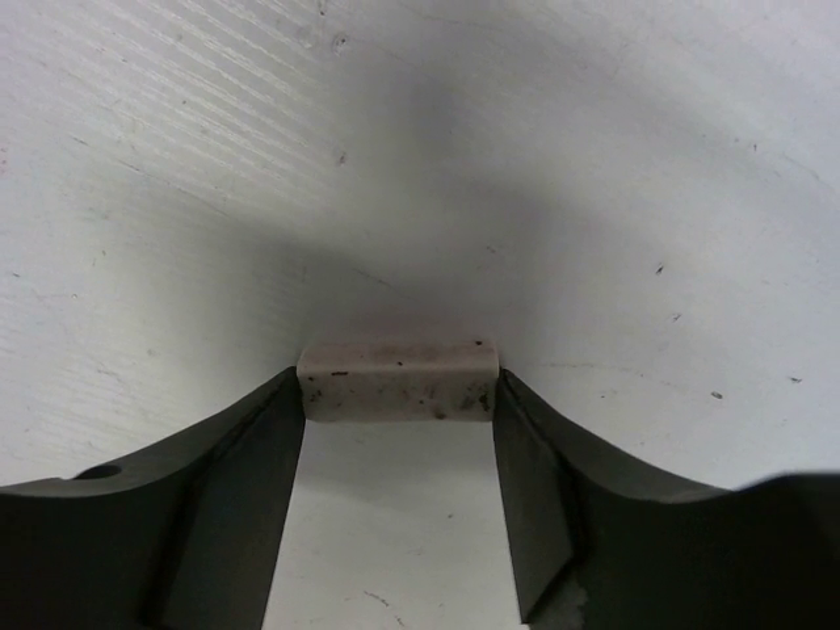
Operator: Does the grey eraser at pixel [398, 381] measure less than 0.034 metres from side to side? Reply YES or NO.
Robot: YES
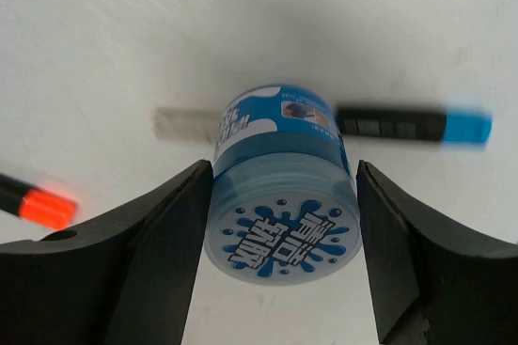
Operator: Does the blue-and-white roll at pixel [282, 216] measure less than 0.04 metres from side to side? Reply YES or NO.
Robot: NO
